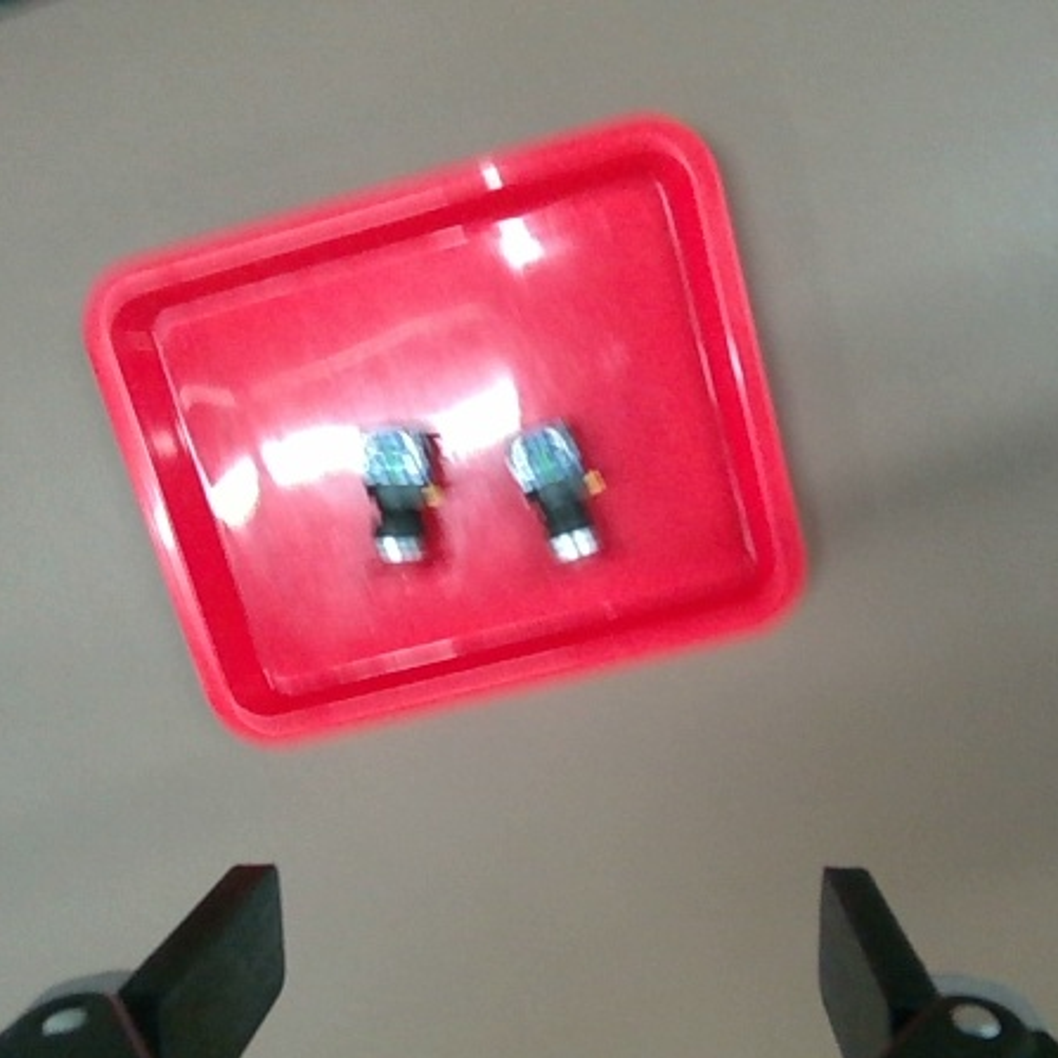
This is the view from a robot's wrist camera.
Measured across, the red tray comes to 13 inches.
